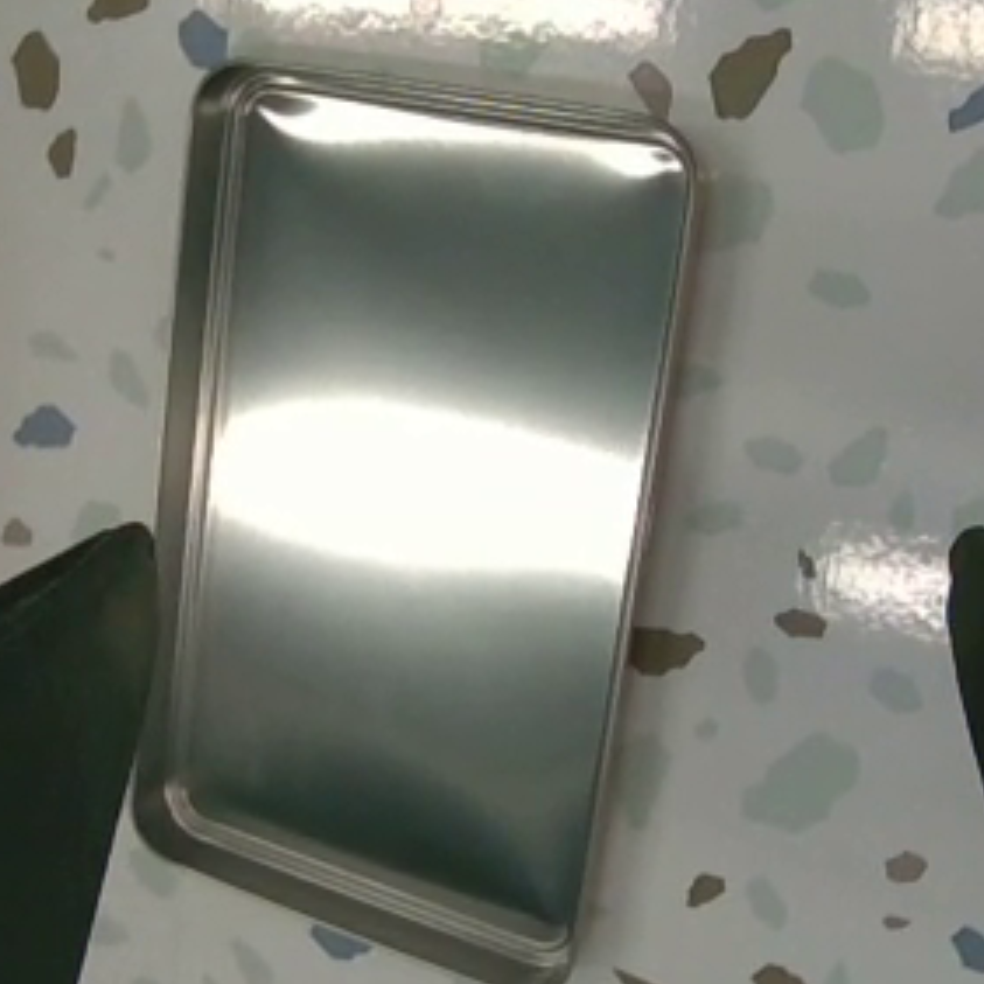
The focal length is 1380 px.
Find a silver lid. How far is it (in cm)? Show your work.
Position in the image: (432, 411)
Edges: (349, 928), (454, 87)
Size in pixels = sqrt((454 - 349)^2 + (928 - 87)^2) = 848 px
Actual size: about 19.6 cm
Depth = focal length * actual size / size in pixels = 1380 * 19.6 / 848 = 31.9 cm
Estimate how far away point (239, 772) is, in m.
0.338
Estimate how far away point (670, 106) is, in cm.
27.6
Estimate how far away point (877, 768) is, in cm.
27.8
